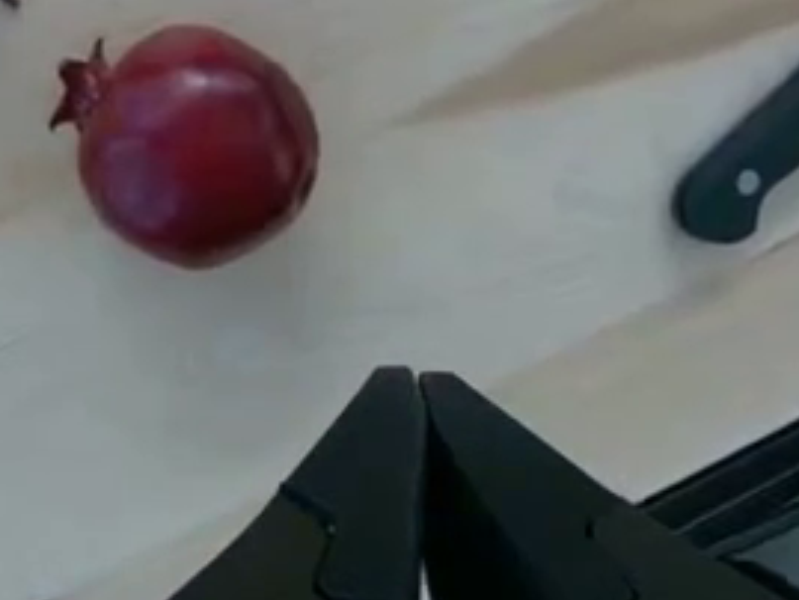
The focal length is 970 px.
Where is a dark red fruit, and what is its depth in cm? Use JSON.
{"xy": [197, 150], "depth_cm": 17.7}
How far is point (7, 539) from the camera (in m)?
0.236
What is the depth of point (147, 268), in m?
0.227
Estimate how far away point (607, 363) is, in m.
0.254
